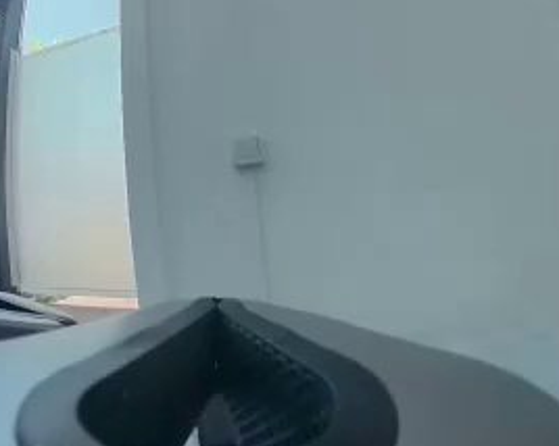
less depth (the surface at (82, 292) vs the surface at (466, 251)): the surface at (466, 251)
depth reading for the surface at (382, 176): 86.2 cm
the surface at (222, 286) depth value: 90.2 cm
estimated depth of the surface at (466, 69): 82.7 cm
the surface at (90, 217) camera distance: 122.8 cm
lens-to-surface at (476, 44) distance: 81.9 cm
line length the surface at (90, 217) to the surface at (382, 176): 116.7 cm
